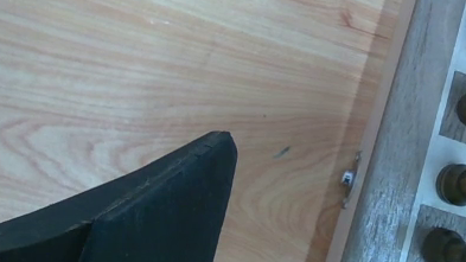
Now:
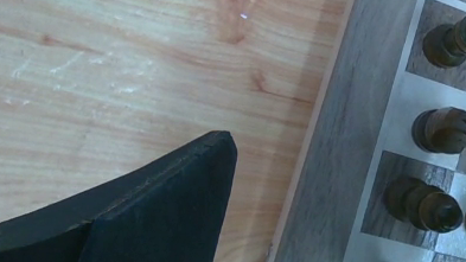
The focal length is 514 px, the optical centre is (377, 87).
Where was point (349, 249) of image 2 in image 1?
[430, 149]
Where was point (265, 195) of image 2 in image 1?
[352, 111]
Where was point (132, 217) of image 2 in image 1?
on the gripper
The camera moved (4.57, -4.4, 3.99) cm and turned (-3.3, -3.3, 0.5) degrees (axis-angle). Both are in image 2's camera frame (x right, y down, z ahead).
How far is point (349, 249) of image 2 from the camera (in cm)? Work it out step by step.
Match in image 1: (430, 149)
Lens distortion: small
Without the rotation = (430, 149) rotated by (3.3, 3.3, -0.5) degrees = (460, 119)
Disparity in y = 119 - 249 = -130 px
Pixels from centre = 119 - 87 = 32 px
Depth = (focal length × move down - pixels from centre × move ahead) / disparity = (514 × (-4.4) - 32 × 3.99) / (-130) = (-2261.6 - 127.68) / (-130) = -2389.28 / (-130) = 18.4 cm
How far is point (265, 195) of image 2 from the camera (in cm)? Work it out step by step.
Match in image 1: (352, 111)
Lens distortion: small
Without the rotation = (352, 111) rotated by (3.3, 3.3, -0.5) degrees = (382, 81)
Disparity in x = 382 - 265 = 117 px
Pixels from centre = 382 - 377 = 5 px
Depth = (focal length × move right - pixels from centre × move ahead) / disparity = (514 × 4.57 - 5 × 3.99) / 117 = (2348.98 - 19.95) / 117 = 2329.03 / 117 = 19.9 cm
